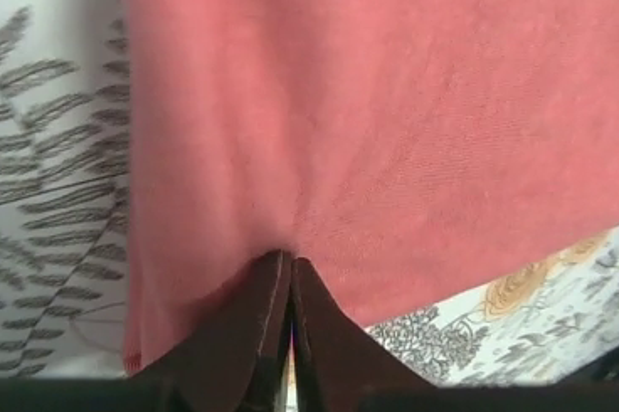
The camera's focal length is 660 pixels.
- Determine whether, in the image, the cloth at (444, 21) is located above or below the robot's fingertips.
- above
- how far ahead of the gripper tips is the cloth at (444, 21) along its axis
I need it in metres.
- ~0.031 m
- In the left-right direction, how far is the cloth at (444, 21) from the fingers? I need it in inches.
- 1.3 in to the right
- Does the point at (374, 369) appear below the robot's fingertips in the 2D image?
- yes
